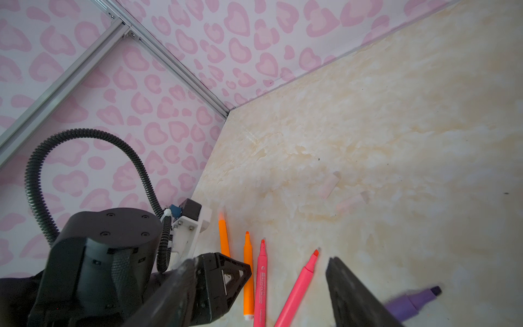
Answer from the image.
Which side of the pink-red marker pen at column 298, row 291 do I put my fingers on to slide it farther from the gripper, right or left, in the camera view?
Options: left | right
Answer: left
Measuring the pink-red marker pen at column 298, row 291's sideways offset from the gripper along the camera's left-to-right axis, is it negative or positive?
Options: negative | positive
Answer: positive
